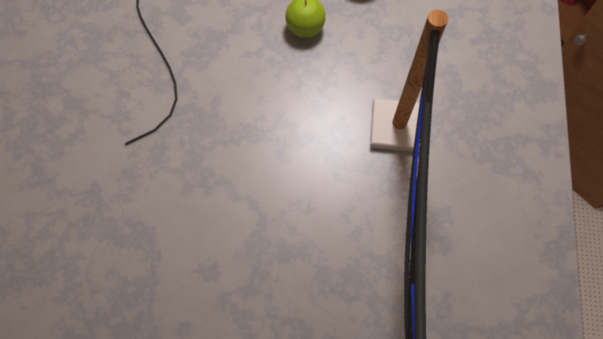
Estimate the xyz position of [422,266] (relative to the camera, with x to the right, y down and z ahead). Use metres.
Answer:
(0.118, 0.095, 0.540)

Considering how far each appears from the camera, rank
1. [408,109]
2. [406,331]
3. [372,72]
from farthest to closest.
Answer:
[372,72] → [408,109] → [406,331]

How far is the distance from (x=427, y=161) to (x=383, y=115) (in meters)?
0.239

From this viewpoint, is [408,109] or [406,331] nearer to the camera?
[406,331]

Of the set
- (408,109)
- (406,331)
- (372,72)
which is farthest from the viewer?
(372,72)

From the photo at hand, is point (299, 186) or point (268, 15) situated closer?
point (299, 186)

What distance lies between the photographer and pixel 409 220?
63.4cm

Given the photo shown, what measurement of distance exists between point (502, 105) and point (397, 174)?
199 millimetres

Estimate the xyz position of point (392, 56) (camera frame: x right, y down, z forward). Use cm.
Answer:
(14.2, -17.7, 86.4)

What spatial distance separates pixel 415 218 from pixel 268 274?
23.5 cm

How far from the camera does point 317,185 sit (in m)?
0.780

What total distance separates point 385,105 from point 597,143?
40.62 inches

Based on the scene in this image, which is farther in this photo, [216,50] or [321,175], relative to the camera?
[216,50]

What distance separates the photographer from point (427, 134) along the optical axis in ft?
1.916

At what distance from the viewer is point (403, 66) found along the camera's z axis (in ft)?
2.811

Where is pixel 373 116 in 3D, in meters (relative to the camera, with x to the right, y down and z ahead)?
(0.105, -0.078, 0.807)

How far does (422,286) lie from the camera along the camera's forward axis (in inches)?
20.89

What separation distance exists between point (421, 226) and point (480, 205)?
0.818 ft

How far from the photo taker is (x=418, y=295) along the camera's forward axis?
527mm

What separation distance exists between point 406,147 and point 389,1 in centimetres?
26.9

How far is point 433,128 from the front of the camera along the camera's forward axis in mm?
816

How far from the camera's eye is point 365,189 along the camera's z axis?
778 mm

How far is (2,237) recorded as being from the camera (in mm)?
748
